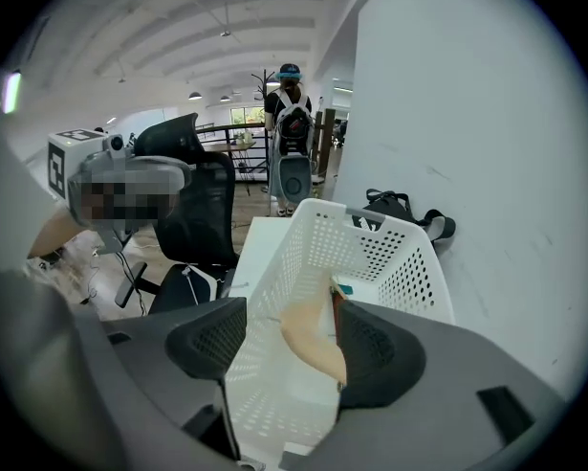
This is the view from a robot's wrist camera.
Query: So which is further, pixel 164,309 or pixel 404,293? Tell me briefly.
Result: Pixel 164,309 is further.
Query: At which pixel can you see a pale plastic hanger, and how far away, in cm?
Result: I can't spot any pale plastic hanger.
